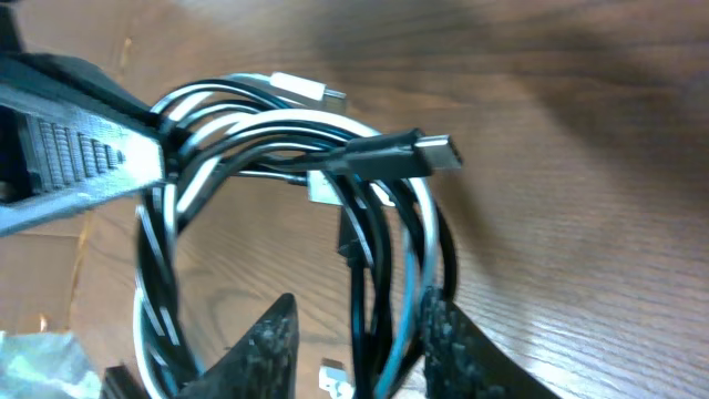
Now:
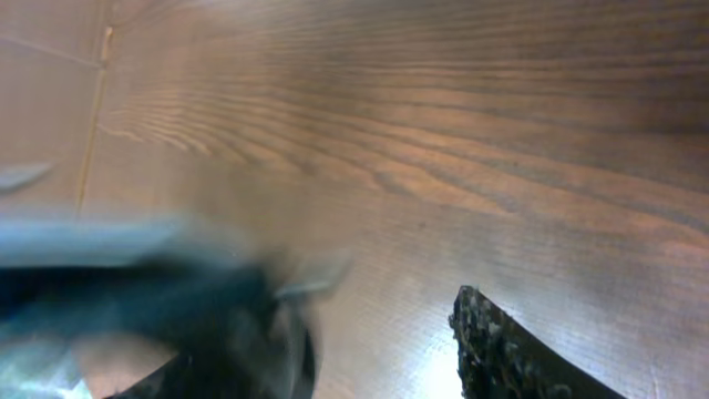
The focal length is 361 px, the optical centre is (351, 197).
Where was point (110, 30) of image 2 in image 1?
[129, 41]
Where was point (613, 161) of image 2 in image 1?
[534, 41]
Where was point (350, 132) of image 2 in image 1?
[333, 73]
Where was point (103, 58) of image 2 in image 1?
[122, 65]
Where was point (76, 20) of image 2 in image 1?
[100, 32]
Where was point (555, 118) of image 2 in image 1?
[491, 20]
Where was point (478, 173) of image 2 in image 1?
[434, 78]
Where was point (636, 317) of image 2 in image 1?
[557, 156]
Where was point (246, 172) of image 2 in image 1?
hidden
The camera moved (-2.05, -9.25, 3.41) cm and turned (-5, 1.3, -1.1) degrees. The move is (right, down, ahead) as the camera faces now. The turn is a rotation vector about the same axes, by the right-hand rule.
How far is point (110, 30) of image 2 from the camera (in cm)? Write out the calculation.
Match in image 1: (129, 41)
Lens distortion: small
Corrected for the turn = (129, 41) rotated by (5, -1.3, 1.1) degrees = (111, -5)
Shift in y = -5 − 30 = -35 px
Pixels from centre = -5 − 197 = -202 px
Depth = (focal length × move down − pixels from centre × move ahead) / shift = (361 × (-9.25) − (-202) × 3.41) / (-35) = (-3339.25 − (-688.82)) / (-35) = -2650.43 / (-35) = 75.7 cm
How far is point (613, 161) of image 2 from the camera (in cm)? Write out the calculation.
Match in image 1: (534, 41)
Lens distortion: small
Corrected for the turn = (534, 41) rotated by (5, -1.3, 1.1) degrees = (535, 8)
Shift in y = 8 − 161 = -153 px
Pixels from centre = 8 − 197 = -189 px
Depth = (focal length × move down − pixels from centre × move ahead) / shift = (361 × (-9.25) − (-189) × 3.41) / (-153) = (-3339.25 − (-644.49)) / (-153) = -2694.76 / (-153) = 17.6 cm
